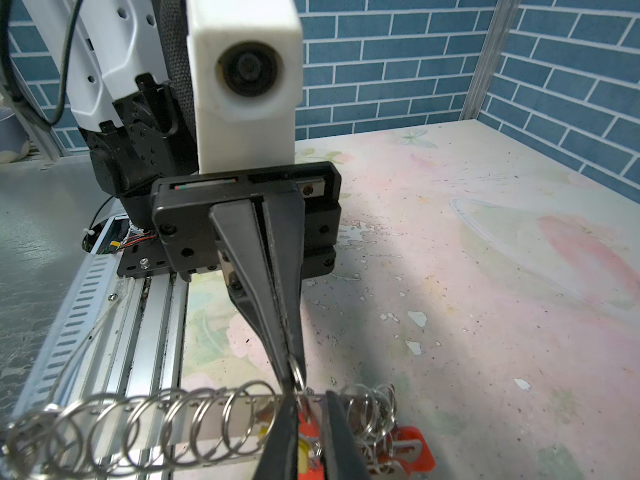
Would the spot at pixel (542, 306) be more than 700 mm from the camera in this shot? no
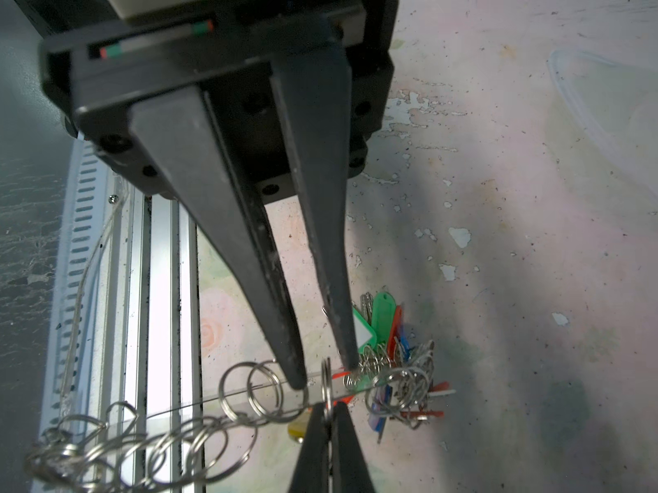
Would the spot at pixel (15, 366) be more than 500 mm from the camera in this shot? no
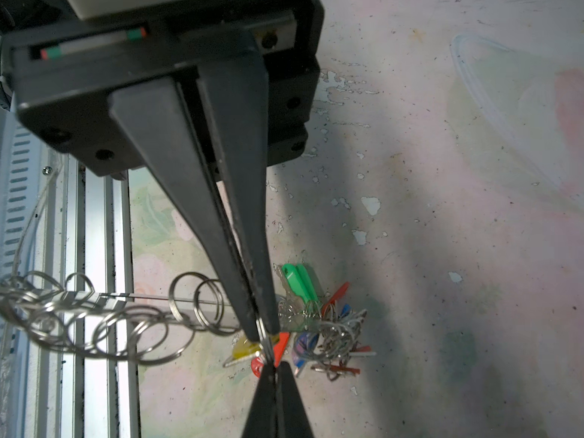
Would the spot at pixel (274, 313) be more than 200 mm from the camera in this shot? no
